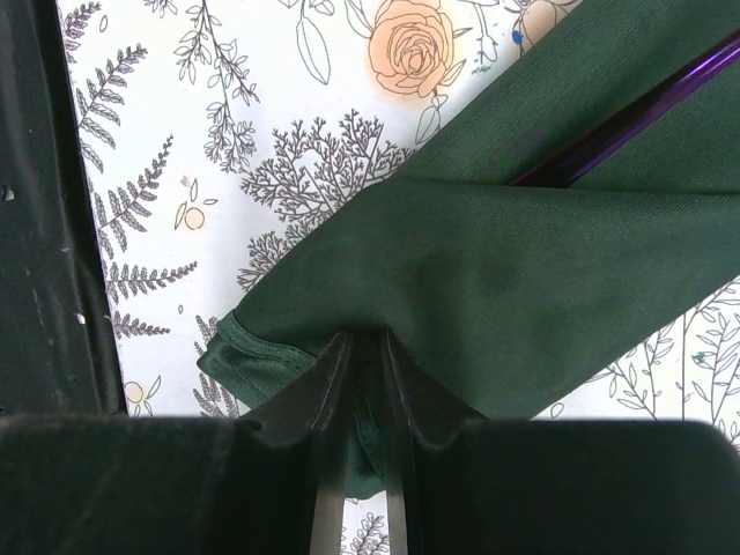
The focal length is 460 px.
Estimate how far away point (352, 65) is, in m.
0.14
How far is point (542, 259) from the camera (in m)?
0.12
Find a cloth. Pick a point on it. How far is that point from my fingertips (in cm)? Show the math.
Where the fingertips would meet: at (366, 341), depth ≈ 14.9 cm
Cloth: at (515, 291), depth ≈ 12.9 cm
Forward = object depth − fingertip depth = 12.9 − 14.9 = -2.0 cm
Right of the fingertips ≈ 4.3 cm
Down from the fingertips ≈ -1.6 cm
Total distance = √(forward² + right² + down²) = √((-2.0)² + 4.3² + (-1.6)²) = 5.0 cm
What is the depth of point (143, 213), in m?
0.16
